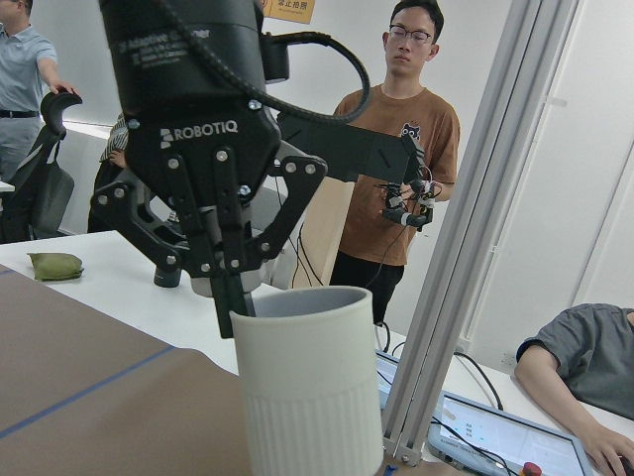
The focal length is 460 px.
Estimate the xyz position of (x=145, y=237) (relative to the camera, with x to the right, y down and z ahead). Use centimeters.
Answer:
(-9.1, 0.1, 23.9)

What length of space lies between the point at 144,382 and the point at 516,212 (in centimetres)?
209.6

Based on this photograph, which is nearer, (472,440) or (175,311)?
(472,440)

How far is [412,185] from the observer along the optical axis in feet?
4.10

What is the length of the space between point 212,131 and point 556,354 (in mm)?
1275

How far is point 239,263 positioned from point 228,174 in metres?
0.04

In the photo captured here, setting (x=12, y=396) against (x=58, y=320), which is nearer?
(x=12, y=396)

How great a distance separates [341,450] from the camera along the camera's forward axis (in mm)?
205

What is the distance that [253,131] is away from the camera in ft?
0.72

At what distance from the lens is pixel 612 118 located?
6.931 ft

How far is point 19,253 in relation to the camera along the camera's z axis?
1.23 m

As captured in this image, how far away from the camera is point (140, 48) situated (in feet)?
0.68

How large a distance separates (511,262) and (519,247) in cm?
8.6

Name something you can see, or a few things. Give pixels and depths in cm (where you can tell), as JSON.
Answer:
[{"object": "metal post", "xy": [467, 248], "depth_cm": 56.0}, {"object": "onlooker", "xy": [395, 130]}]

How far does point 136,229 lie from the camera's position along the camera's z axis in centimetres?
23.9

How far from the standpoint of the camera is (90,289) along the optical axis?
115.0 cm

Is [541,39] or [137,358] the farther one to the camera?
[137,358]

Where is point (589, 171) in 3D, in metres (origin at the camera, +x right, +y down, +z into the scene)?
(1.292, -0.311, 2.176)
